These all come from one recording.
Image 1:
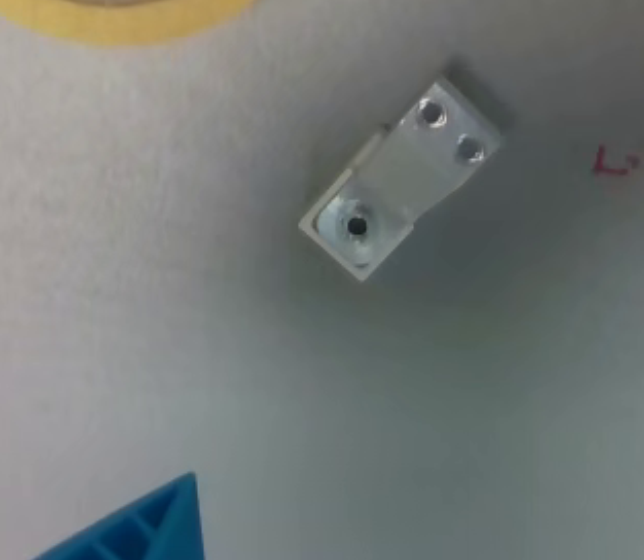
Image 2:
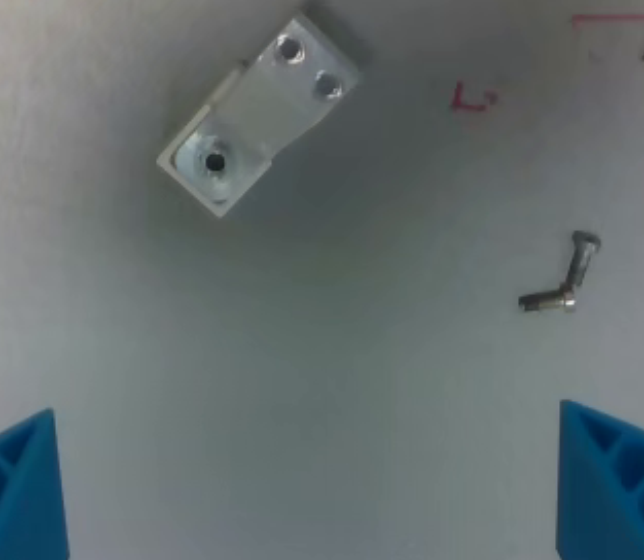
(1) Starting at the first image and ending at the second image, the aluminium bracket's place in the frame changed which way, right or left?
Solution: left
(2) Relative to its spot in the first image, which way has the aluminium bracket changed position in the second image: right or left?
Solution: left
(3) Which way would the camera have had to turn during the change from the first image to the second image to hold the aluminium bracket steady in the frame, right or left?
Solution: left
